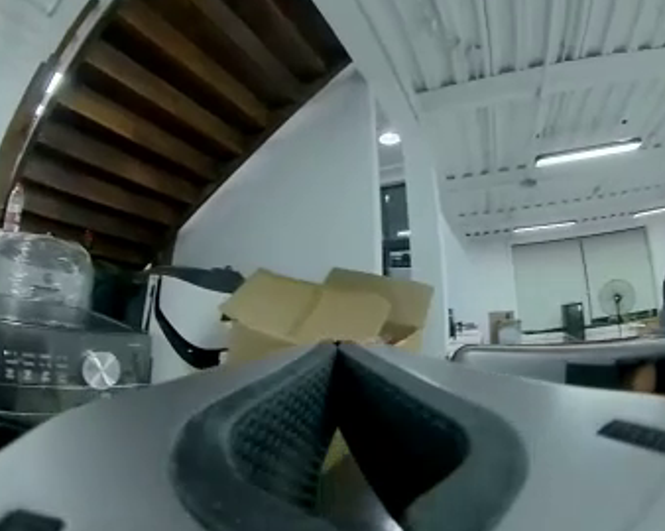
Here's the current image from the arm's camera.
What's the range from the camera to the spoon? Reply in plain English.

There isn't a spoon in this view.

